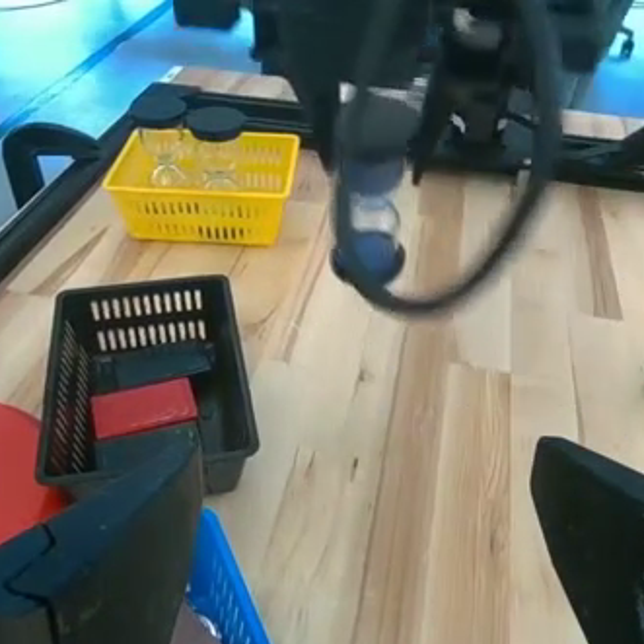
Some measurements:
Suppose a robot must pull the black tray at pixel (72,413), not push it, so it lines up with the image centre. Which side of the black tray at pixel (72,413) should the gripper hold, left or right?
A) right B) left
A) right
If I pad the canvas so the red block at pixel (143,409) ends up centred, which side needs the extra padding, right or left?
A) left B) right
A) left
